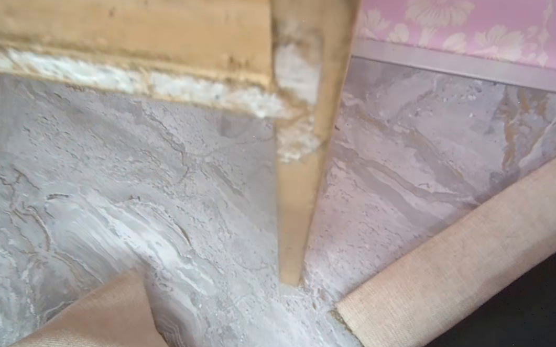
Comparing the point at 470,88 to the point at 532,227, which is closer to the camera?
the point at 532,227

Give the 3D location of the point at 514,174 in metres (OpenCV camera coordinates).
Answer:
(0.176, 0.004, 0.310)

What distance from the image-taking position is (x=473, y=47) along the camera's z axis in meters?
0.37

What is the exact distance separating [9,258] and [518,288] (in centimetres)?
39.8

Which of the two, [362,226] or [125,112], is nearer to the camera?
[362,226]

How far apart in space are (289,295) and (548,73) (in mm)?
281

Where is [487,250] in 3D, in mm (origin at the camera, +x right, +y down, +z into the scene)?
(144, 53, 275)

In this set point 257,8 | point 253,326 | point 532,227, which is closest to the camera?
point 257,8

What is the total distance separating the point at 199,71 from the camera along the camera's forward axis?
86 mm

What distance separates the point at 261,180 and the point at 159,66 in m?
0.23

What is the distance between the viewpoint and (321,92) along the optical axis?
0.08 m

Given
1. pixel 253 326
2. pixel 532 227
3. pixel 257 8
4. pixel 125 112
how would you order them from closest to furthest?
pixel 257 8, pixel 253 326, pixel 532 227, pixel 125 112

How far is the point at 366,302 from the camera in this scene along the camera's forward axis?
25.3 centimetres

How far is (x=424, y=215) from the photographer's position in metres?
0.29

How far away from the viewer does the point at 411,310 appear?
0.840 ft

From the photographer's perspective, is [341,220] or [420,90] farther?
[420,90]

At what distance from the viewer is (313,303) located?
0.27 m

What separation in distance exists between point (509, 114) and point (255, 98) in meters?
0.31

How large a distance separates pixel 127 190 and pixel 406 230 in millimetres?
237

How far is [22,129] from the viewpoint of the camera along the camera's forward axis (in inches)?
13.30

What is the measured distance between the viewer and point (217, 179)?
311mm

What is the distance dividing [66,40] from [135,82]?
21mm

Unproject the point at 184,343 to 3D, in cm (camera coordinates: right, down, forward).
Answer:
(-7.2, 12.2, 25.1)
